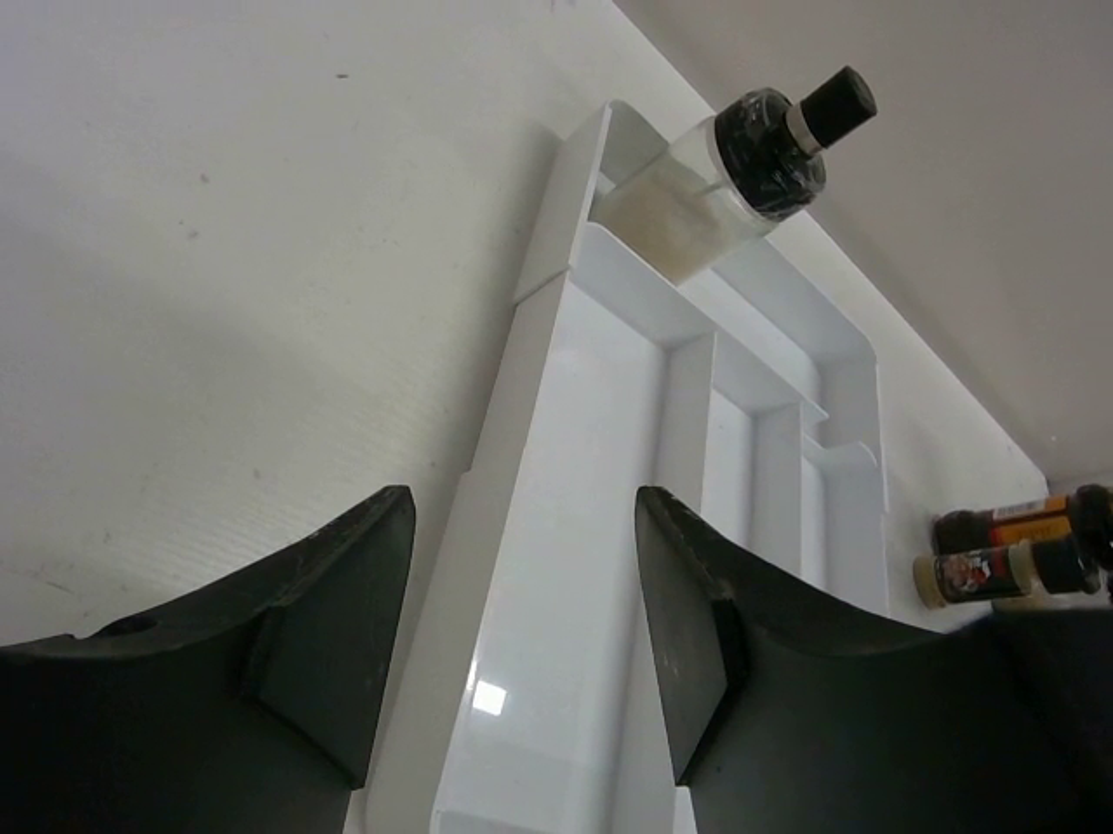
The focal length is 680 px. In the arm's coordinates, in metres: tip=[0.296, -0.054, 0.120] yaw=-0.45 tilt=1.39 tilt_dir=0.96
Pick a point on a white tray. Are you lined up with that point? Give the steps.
White tray: at (531, 676)
Going straight down, the gripper lands at: (321, 585)
Gap right in the picture: about 0.088 m
Gap up in the picture: about -0.023 m
Picture right, in the arm's axes = (cos(yaw), sin(yaw)) = (cos(-0.45), sin(-0.45)) = (0.900, -0.435)
Picture up, in the arm's axes = (-sin(yaw), cos(yaw)) = (0.435, 0.900)
Move = gap right * picture right + gap up * picture up = 0.088 * (0.900, -0.435) + (-0.023) * (0.435, 0.900) = (0.069, -0.059) m
New position = tip + move = (0.296, -0.054) + (0.069, -0.059) = (0.365, -0.113) m
Distance to move = sqrt(0.069^2 + (-0.059)^2) = 0.091 m
Lined up (within 0.02 m)? 0.091 >= 0.02, so no
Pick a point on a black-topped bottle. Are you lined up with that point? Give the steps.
Black-topped bottle: at (743, 169)
Going straight down, the gripper lands at: (321, 585)
Gap right in the picture: about 0.124 m
Gap up in the picture: about 0.184 m
Picture right, in the arm's axes = (cos(yaw), sin(yaw)) = (cos(-0.45), sin(-0.45)) = (0.900, -0.435)
Picture up, in the arm's axes = (-sin(yaw), cos(yaw)) = (0.435, 0.900)
Move = gap right * picture right + gap up * picture up = 0.124 * (0.900, -0.435) + 0.184 * (0.435, 0.900) = (0.192, 0.112) m
New position = tip + move = (0.296, -0.054) + (0.192, 0.112) = (0.488, 0.058) m
Distance to move = sqrt(0.192^2 + 0.112^2) = 0.222 m
Lined up (within 0.02 m)? 0.222 >= 0.02, so no
